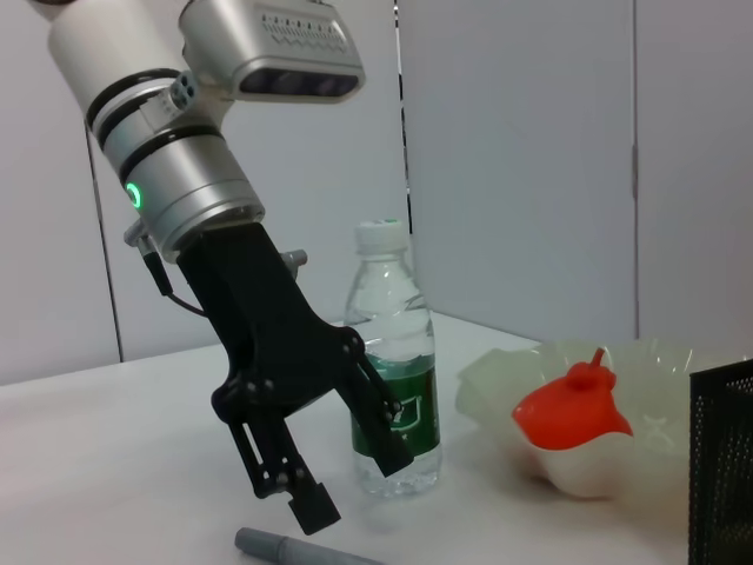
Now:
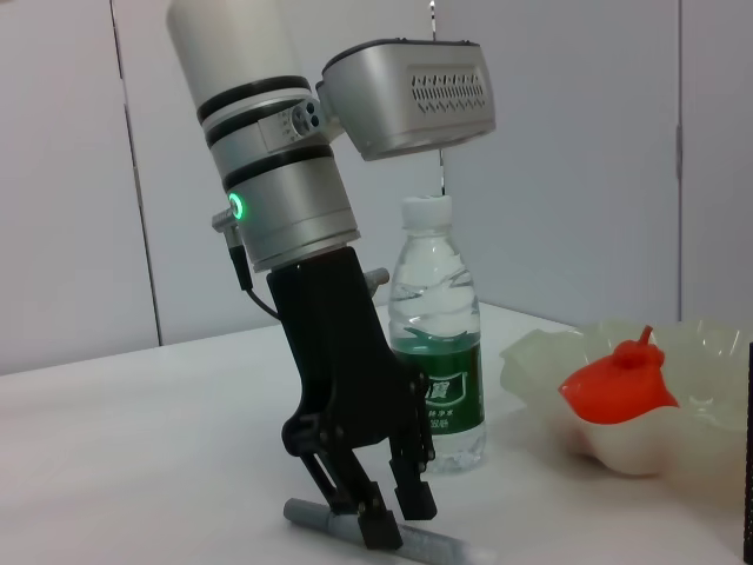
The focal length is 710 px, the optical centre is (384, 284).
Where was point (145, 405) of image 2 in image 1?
[101, 427]
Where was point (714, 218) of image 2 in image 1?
[669, 237]
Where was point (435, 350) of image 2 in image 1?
[390, 374]
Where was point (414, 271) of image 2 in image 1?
[368, 295]
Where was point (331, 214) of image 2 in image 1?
moved
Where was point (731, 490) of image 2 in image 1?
[680, 512]
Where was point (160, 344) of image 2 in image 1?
[121, 360]
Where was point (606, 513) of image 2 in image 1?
[557, 538]
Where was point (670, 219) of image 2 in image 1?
[626, 237]
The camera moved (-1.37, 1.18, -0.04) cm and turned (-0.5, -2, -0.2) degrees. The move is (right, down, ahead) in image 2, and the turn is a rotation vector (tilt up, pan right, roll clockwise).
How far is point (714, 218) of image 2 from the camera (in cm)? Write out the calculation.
In image 1: (669, 237)
Lens distortion: small
Without the rotation = (669, 237) rotated by (0.5, 2, 0.2) degrees = (699, 231)
Disparity in x = 699 - 714 = -15 px
Pixels from centre = 699 - 384 = 315 px
Depth = (focal length * move right - pixels from centre * move ahead) / disparity = (710 * (-1.37) - 315 * (-0.04)) / (-15) = (-972.7 - (-12.6)) / (-15) = -960.1 / (-15) = 64.0 cm
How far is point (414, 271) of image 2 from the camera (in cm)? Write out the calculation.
In image 1: (368, 295)
Lens distortion: small
Without the rotation = (368, 295) rotated by (0.5, 2, 0.2) degrees = (393, 289)
Disparity in x = 393 - 414 = -21 px
Pixels from centre = 393 - 384 = 9 px
Depth = (focal length * move right - pixels from centre * move ahead) / disparity = (710 * (-1.37) - 9 * (-0.04)) / (-21) = (-972.7 - (-0.36)) / (-21) = -972.34 / (-21) = 46.3 cm
